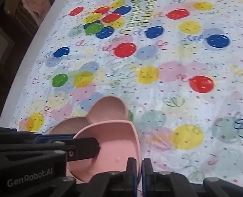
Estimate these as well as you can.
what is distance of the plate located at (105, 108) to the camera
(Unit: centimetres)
Looks like 33.3 cm.
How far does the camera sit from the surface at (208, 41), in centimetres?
Around 39.8 cm.
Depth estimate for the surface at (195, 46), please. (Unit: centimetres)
Maybe 40.2 cm.
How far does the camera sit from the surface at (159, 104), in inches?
I'd estimate 14.3 in.
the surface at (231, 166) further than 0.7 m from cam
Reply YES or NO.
NO.
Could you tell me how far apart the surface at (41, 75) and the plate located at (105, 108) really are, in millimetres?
I'd say 274 mm.
